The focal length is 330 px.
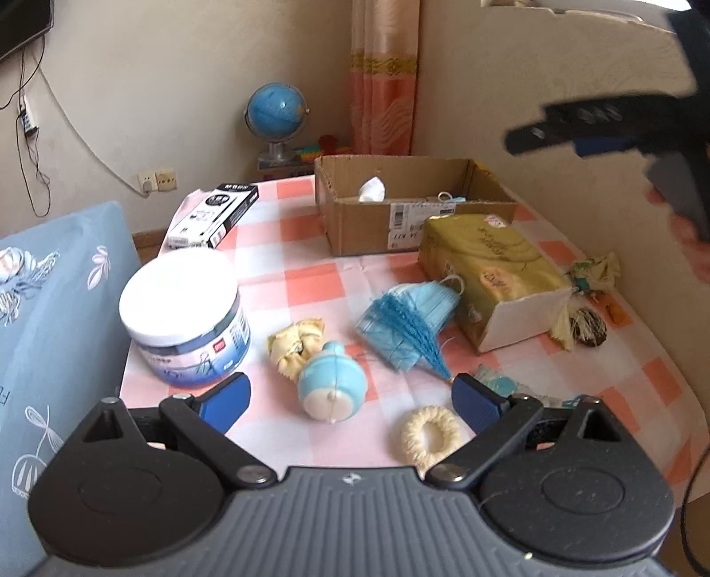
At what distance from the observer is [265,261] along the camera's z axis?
0.360 m

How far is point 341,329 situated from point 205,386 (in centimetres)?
12.5

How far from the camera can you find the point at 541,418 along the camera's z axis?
0.082 meters

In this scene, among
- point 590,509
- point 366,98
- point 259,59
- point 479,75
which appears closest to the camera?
point 590,509

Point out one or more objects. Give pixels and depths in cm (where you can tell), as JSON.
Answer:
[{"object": "cream cloth wad", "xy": [294, 343], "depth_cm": 24.6}, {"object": "blue bed", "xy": [49, 332]}, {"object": "cardboard box", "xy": [356, 223], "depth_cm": 33.0}, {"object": "globe", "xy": [274, 116], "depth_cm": 93.2}, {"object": "black-white carton", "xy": [212, 216], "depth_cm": 39.5}, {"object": "gold tissue pack", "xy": [492, 275], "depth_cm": 25.2}]

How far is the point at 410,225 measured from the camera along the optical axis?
345mm

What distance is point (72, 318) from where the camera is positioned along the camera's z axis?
49.1 cm

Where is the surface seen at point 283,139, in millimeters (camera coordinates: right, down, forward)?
(-237, -554, 1044)

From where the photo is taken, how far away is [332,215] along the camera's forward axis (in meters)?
0.336

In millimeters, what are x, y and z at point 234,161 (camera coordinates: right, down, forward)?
(-469, -546, 1185)

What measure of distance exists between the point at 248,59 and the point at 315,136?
42.5cm

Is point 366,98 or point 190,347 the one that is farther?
point 366,98

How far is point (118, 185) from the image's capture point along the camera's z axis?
107.8 cm

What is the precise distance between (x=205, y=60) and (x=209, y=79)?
8.2 centimetres

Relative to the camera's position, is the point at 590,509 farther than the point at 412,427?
No

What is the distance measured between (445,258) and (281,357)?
169 millimetres

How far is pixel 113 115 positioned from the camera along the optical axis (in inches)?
34.68

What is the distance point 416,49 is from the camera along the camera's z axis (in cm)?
71.5
